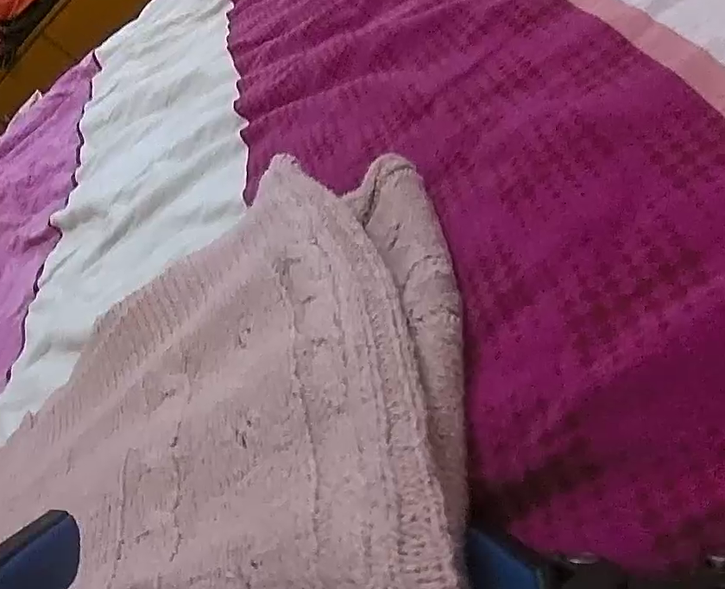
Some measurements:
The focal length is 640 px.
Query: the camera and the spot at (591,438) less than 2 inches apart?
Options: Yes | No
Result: No
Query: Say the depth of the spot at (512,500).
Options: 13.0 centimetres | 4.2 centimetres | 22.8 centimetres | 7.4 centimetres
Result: 13.0 centimetres
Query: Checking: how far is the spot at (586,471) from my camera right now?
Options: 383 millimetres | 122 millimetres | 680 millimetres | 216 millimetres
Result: 122 millimetres
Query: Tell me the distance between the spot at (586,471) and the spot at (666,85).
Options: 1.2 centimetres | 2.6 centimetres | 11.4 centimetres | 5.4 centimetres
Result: 11.4 centimetres
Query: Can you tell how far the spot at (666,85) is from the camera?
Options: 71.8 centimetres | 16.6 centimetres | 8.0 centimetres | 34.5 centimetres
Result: 16.6 centimetres
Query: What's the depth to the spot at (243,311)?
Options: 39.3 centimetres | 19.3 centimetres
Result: 19.3 centimetres
